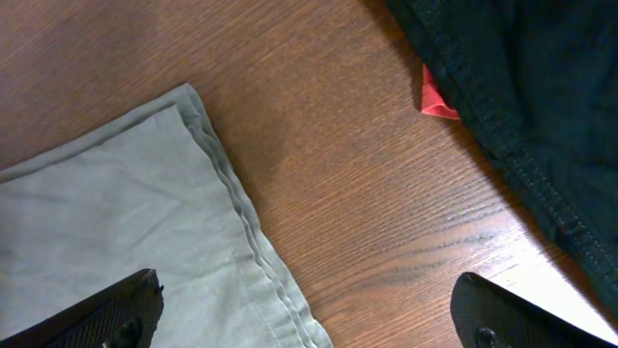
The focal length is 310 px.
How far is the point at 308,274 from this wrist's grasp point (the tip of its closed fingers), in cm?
11.6

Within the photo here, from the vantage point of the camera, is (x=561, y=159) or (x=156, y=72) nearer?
(x=561, y=159)

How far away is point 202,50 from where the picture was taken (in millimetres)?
209

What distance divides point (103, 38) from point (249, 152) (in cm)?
13.3

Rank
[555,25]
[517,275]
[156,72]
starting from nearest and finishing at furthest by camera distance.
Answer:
[555,25], [517,275], [156,72]

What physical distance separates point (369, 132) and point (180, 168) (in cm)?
12.9

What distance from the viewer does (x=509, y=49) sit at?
0.168 meters

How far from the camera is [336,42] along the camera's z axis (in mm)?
196

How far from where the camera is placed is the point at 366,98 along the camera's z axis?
7.69 inches

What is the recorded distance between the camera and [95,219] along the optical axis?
0.227 meters

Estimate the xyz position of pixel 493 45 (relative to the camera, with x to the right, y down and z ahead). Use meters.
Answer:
(0.100, -0.068, 0.166)

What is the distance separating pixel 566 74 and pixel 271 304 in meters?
0.221

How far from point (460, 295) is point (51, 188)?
0.900ft

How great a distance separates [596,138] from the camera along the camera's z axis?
0.169 m

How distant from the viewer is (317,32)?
198 mm

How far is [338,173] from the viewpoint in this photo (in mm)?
200

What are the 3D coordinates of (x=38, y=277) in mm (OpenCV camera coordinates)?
(-204, 80, 237)

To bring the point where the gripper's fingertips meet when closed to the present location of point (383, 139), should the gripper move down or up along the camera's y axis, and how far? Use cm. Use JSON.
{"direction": "up", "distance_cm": 5.5}

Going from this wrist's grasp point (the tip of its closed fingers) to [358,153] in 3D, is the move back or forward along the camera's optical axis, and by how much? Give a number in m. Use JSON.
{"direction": "forward", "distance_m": 0.103}

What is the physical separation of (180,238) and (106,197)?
0.063 m

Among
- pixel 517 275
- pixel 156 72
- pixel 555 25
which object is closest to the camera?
pixel 555 25

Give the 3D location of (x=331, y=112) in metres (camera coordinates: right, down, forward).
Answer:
(0.016, -0.038, 0.199)

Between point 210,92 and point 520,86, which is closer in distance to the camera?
point 520,86

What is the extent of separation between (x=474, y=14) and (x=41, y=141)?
0.300m

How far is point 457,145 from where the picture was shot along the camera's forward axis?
0.621ft

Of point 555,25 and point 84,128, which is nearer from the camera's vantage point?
point 555,25

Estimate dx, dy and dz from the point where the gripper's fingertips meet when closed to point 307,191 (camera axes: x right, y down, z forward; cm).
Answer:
(0.1, -2.2, 10.9)
